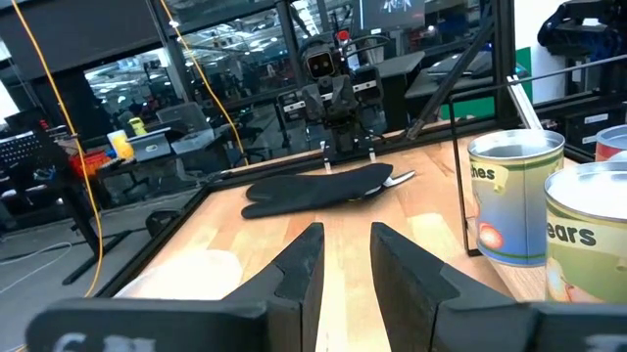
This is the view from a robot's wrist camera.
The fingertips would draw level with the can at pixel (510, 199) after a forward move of 132 mm.
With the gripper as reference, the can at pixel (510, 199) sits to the right.
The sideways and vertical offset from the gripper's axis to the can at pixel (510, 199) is 143 mm right and 45 mm down.
